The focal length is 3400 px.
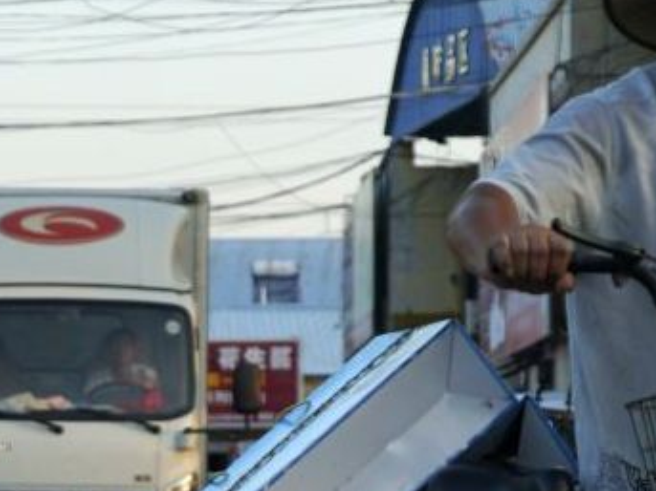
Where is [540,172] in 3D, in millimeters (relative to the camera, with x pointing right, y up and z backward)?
(361, 123, -5846)

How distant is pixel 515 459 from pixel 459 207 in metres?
0.78

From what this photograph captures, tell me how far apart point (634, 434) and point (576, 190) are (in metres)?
0.44

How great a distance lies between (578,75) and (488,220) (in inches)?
1558

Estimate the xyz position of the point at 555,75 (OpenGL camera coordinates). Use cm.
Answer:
(310, 232, -4696)

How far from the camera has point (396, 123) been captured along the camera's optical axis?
65.7 metres

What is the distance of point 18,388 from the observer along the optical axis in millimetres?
24385

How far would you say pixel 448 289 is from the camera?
58871 millimetres

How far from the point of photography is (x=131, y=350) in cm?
2457

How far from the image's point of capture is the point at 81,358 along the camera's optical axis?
80.4 ft

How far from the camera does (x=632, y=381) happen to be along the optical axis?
5823 millimetres

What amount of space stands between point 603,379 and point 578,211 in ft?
0.96

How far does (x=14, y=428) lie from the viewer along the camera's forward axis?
24217 millimetres

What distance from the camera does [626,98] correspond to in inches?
236

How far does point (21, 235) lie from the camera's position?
24.7 m

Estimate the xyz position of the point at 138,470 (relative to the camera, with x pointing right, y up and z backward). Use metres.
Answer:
(-1.35, -1.61, -24.22)
